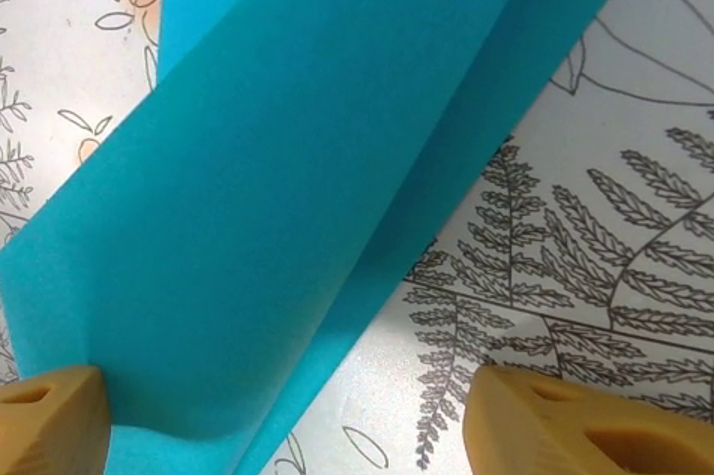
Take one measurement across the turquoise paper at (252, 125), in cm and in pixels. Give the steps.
True size ≈ 3.6 cm
Edges: (168, 78), (389, 202)
Size in pixels = √((389 − 168)² + (202 − 78)²) = 253 px
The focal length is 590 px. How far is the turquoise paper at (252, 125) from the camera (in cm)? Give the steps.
Depth = focal length × true size / size in pixels = 590 × 3.6 / 253 = 8.4 cm
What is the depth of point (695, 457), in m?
0.066
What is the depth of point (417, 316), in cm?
9.6
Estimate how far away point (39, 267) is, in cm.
9.2
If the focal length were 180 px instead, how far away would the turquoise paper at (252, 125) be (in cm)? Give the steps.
Depth = focal length × true size / size in pixels = 180 × 3.6 / 253 = 2.6 cm
